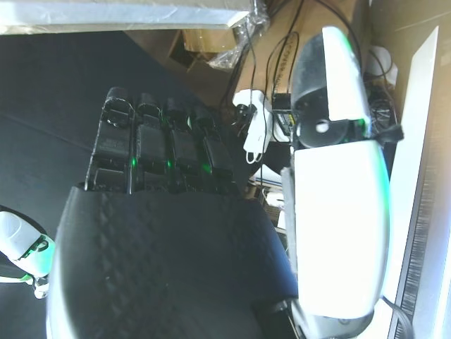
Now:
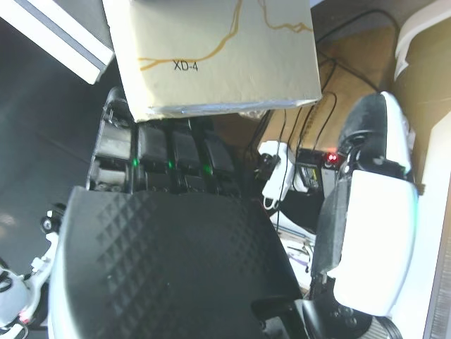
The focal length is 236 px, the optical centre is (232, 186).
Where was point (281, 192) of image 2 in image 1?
[263, 145]
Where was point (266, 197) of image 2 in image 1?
[248, 152]
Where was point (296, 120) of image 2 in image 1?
[267, 64]
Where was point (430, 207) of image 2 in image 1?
[410, 140]
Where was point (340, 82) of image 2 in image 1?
[310, 17]
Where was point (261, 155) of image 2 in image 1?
[236, 106]
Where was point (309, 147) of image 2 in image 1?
[283, 92]
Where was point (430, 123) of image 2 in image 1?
[411, 52]
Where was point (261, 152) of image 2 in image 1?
[235, 104]
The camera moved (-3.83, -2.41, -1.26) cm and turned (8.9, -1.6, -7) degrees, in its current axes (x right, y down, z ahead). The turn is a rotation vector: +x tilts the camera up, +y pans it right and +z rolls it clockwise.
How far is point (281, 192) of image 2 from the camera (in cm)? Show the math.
In image 1: (263, 145)
Lens distortion: small
Corrected for the turn = (263, 145) rotated by (-8.9, 1.6, 7) degrees = (272, 186)
Disparity in x = 272 - 281 = -9 px, too small to triangulate
Depth: about 80.0 cm
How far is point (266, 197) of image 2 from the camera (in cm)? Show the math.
In image 1: (248, 152)
Lens distortion: small
Corrected for the turn = (248, 152) rotated by (-8.9, 1.6, 7) degrees = (256, 191)
Disparity in x = 256 - 266 = -10 px
Pixels from centre = 256 - 232 = 24 px
Depth = (focal length * move right - pixels from centre * move ahead) / disparity = (236 * (-3.83) - 24 * (-1.26)) / (-10) = (-903.88 - (-30.24)) / (-10) = -873.64 / (-10) = 87.4 cm
